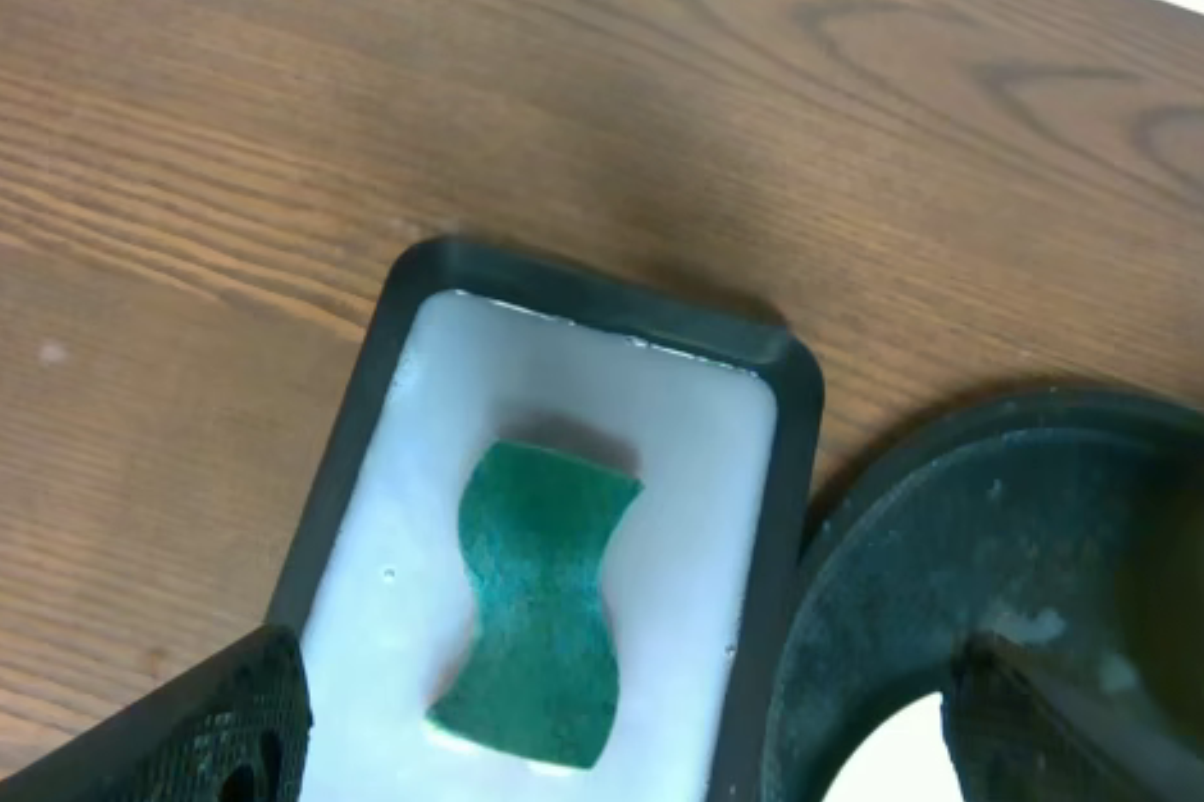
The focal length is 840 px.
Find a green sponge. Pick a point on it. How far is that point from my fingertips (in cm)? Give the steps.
Where the fingertips would meet: pixel (619, 672), depth ≈ 9.5 cm
Green sponge: pixel (528, 705), depth ≈ 30.4 cm
Ahead = object depth - fingertip depth = 30.4 - 9.5 = 20.9 cm
Right of the fingertips ≈ -3.5 cm
Down from the fingertips ≈ 8.7 cm
Distance = √(ahead² + right² + down²) = √(20.9² + (-3.5)² + 8.7²) = 22.9 cm
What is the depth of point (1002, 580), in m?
0.377
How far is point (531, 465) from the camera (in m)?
0.331
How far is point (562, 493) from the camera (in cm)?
33.0
